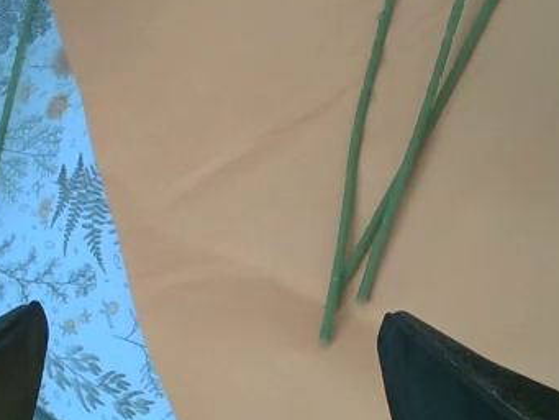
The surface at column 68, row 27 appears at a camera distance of 507mm.
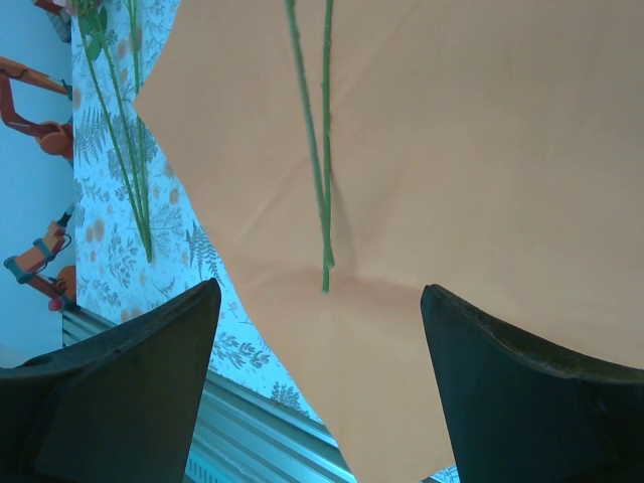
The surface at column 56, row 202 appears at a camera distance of 757mm.
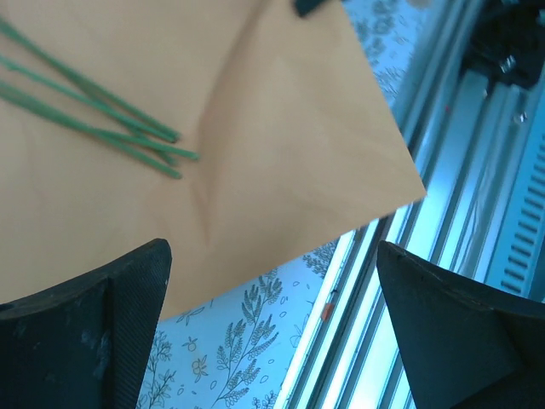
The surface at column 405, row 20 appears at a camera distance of 315mm.
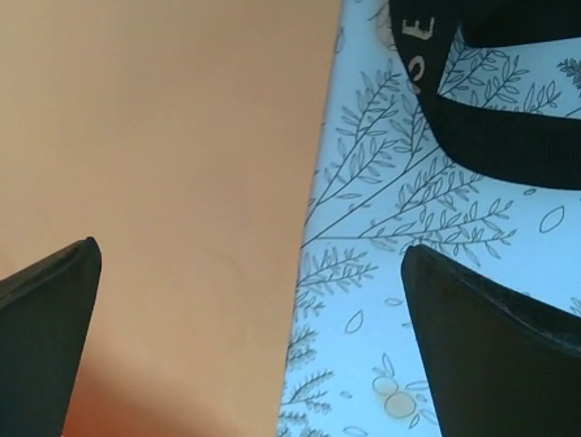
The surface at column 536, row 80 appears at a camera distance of 163mm.
